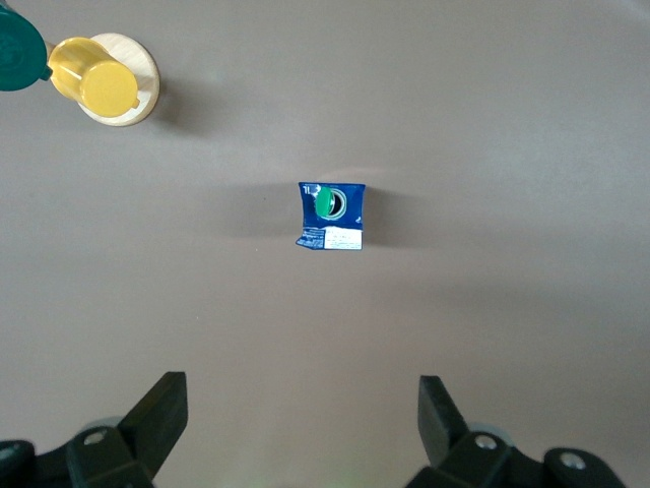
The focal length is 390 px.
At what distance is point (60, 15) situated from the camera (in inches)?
22.85

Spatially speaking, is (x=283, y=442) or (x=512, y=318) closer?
(x=512, y=318)

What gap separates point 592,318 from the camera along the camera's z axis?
62.6 centimetres

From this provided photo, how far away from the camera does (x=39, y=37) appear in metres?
0.413

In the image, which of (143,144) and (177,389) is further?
(143,144)

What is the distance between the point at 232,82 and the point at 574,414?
768mm

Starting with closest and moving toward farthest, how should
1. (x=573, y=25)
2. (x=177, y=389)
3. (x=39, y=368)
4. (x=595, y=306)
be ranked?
1. (x=177, y=389)
2. (x=573, y=25)
3. (x=595, y=306)
4. (x=39, y=368)

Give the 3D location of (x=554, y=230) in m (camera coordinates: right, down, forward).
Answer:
(0.349, -0.028, 0.605)

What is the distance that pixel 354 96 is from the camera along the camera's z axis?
583 mm

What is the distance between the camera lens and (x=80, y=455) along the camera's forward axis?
9.7 cm

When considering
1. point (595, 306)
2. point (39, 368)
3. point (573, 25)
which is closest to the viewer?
point (573, 25)

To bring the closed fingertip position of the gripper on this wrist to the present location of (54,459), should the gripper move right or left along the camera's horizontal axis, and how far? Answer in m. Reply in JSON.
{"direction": "left", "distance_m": 0.062}

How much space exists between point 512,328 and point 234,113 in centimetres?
55.4

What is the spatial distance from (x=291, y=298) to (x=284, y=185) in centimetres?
18.1

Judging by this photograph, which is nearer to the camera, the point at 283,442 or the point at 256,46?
the point at 256,46

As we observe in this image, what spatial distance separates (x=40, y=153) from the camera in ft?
2.022

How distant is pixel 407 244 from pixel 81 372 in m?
0.598

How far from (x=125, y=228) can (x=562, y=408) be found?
77.9 centimetres

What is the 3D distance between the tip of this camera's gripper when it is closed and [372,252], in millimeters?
468

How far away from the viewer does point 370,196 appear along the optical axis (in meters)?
0.607

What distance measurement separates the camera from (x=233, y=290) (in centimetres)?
64.1

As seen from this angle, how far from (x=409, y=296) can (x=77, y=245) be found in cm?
54.7

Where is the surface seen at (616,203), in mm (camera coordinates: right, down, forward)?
(440, -68, 594)

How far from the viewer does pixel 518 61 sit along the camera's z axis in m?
0.566

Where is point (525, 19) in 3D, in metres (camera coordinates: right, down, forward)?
(0.282, -0.326, 0.556)

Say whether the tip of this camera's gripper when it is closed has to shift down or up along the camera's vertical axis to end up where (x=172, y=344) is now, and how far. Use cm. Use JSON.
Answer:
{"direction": "down", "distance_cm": 9.9}

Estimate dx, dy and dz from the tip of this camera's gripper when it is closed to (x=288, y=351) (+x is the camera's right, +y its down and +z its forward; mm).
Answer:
(-55, 109, 491)
